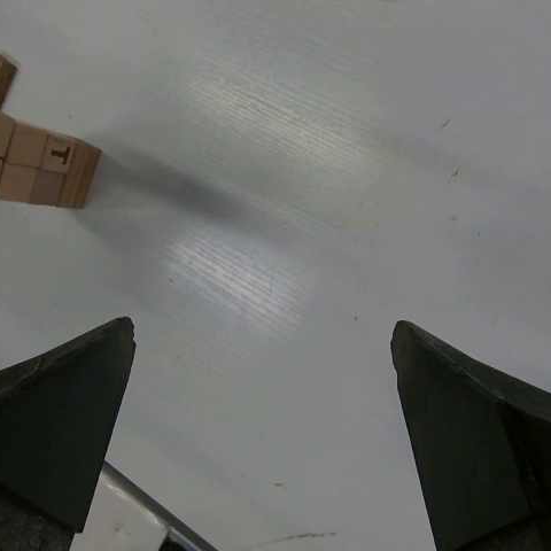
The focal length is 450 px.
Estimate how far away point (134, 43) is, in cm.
38.8
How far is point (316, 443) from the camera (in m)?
0.357
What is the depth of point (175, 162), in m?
0.382
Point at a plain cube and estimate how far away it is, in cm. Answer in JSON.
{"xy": [28, 144], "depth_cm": 33.9}
